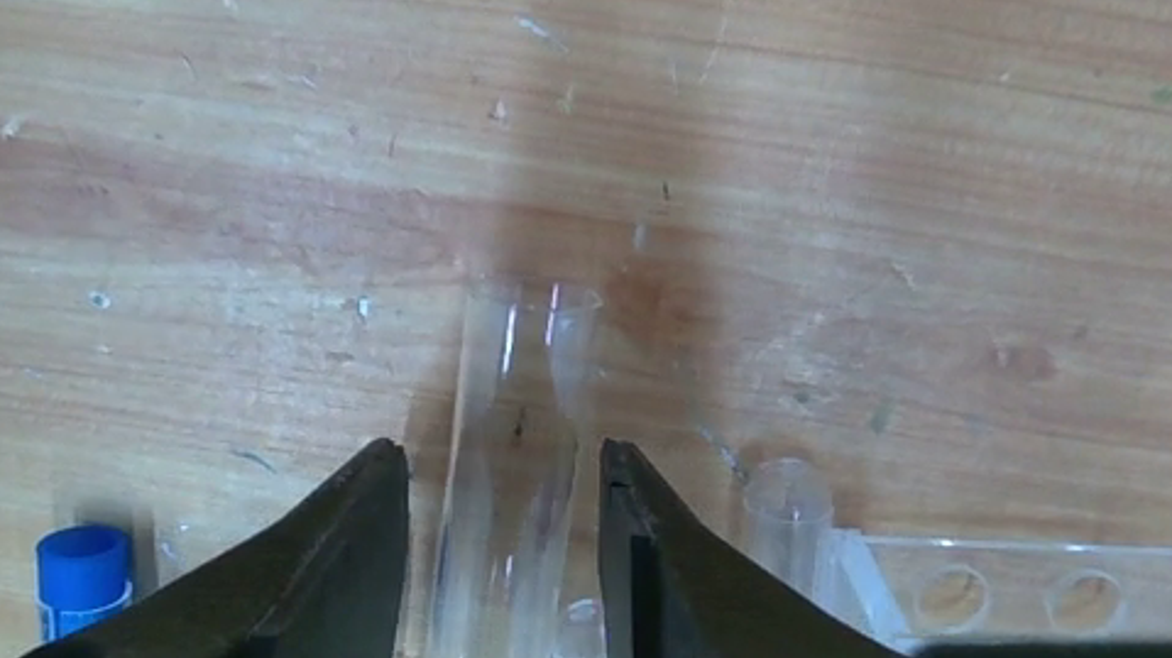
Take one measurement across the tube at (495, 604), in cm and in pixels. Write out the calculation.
True size ≈ 2.0 cm
Edge pixels: (431, 597), (560, 613)
Size in the image = √((560 − 431)² + (613 − 597)²) = 130 px
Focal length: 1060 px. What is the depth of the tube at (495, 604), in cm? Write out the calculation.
Depth = focal length × true size / size in the image = 1060 × 2.0 / 130 = 16.3 cm
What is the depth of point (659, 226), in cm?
14.5
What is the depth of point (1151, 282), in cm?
14.3
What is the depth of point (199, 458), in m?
0.159
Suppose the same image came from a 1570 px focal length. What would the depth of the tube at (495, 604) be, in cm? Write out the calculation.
Depth = focal length × true size / size in the image = 1570 × 2.0 / 130 = 24.2 cm
